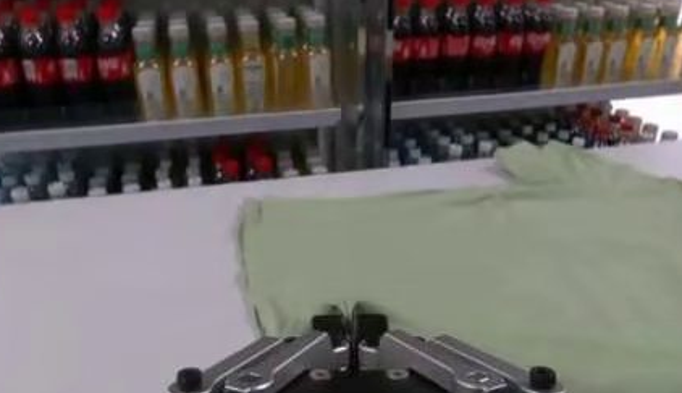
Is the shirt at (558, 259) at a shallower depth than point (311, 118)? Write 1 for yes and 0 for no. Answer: 1
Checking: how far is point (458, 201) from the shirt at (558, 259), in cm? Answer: Looks like 13.7 cm.
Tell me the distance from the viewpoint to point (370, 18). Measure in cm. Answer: It's about 105.0 cm away.
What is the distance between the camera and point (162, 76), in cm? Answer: 108.7 cm or so.
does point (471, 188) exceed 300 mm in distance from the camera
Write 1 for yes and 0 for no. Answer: 1
